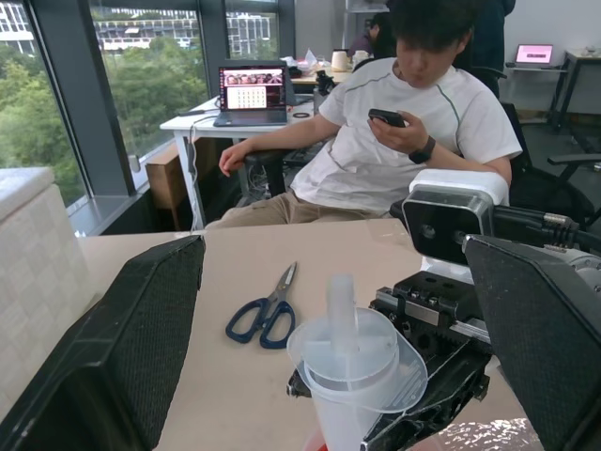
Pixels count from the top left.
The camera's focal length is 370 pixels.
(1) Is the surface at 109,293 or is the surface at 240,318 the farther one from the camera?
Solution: surface at 240,318
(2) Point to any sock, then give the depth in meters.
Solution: Not in view.
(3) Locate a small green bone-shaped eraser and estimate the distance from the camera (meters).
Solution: No small green bone-shaped eraser in view.
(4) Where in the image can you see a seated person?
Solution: 405,140
